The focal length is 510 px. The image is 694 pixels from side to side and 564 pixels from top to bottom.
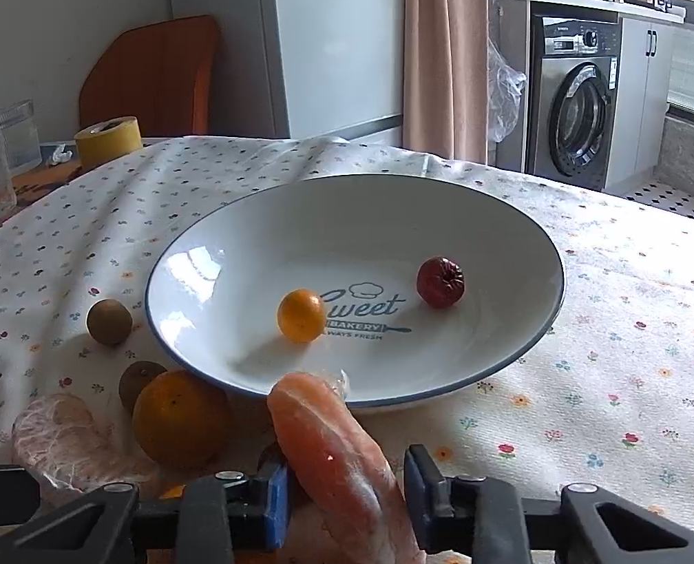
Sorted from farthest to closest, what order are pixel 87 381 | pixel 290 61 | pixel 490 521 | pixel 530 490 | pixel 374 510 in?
pixel 290 61
pixel 87 381
pixel 530 490
pixel 374 510
pixel 490 521

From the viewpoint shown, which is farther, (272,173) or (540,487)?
(272,173)

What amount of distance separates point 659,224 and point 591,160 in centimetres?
167.3

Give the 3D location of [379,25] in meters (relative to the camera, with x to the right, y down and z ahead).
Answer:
(0.071, -0.583, 1.062)

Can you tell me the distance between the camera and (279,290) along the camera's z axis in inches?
11.24

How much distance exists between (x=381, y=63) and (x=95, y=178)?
0.811 metres

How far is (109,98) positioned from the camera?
1159 millimetres

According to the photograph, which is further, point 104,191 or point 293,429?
point 104,191

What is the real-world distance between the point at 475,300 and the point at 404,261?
5.6 centimetres

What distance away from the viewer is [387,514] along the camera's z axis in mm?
112

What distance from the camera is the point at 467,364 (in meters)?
0.209

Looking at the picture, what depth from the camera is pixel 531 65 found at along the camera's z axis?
141.8 cm

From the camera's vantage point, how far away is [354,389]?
0.219m

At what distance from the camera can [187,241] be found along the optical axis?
0.281 meters

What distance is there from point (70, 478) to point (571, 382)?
218 mm

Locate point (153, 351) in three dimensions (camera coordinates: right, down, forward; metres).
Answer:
(-0.100, 0.034, 0.251)

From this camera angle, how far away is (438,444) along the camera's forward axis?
0.641ft

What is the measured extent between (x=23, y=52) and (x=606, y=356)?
1.398 m

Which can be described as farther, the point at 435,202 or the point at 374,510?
the point at 435,202

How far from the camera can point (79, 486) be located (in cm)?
16.0

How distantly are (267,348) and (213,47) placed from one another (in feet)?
3.326

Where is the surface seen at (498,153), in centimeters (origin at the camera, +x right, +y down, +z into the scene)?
(46.4, -40.3, 151.5)

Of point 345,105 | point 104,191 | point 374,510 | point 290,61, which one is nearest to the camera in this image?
point 374,510
